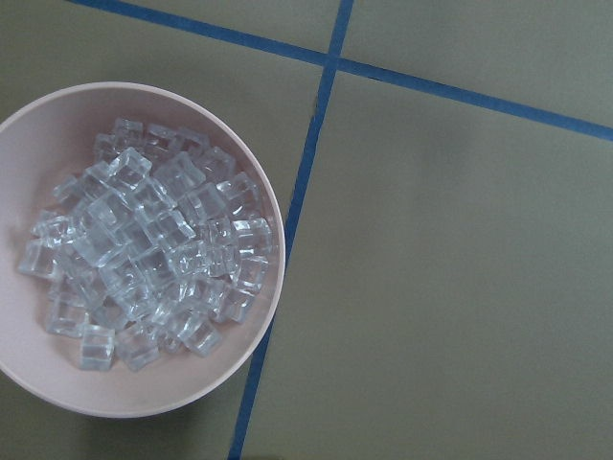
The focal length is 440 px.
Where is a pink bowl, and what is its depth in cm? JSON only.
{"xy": [48, 138], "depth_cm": 29.0}
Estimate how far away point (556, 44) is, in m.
0.360
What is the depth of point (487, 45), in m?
0.358
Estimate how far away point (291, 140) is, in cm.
35.9
